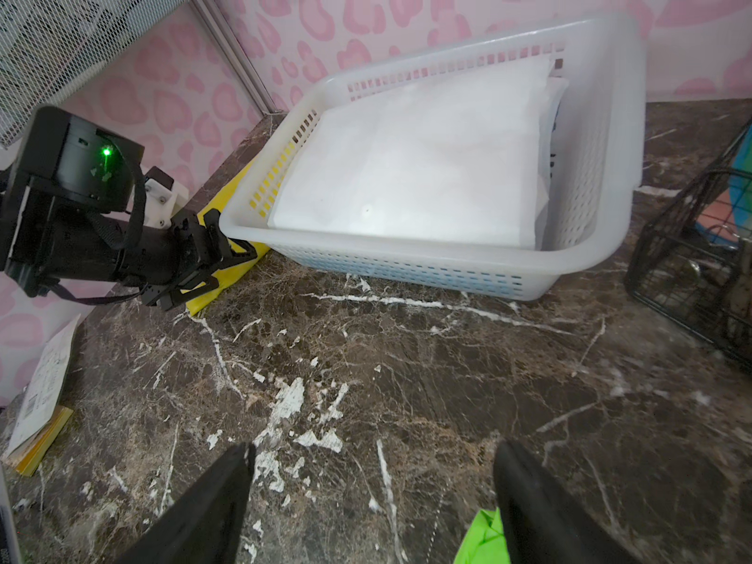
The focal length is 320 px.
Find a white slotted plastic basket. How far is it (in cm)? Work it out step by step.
Position in the image: (594, 48)
Edges: (223, 232), (643, 138)
Span in the image = √((643 − 223)² + (232 − 138)²) = 430 px
Actual span ≈ 34.1 cm
Depth = focal length × actual span / span in the image = 320 × 34.1 / 430 = 25.4 cm
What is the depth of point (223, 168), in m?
0.662
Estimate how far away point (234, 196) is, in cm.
34.8
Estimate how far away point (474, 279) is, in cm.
25.4
